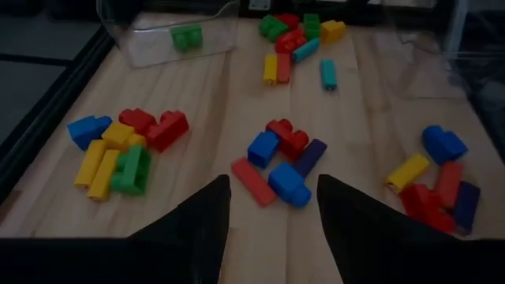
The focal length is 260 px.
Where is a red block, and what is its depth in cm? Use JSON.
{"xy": [245, 172], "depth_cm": 36.5}
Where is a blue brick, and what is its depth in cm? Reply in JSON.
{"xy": [262, 149], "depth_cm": 36.6}
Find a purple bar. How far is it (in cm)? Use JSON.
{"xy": [304, 165], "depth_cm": 37.2}
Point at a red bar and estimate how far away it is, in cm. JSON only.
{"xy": [451, 169], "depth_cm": 37.2}
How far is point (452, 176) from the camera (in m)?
0.365
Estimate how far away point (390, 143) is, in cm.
41.5
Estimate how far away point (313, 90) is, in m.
0.486
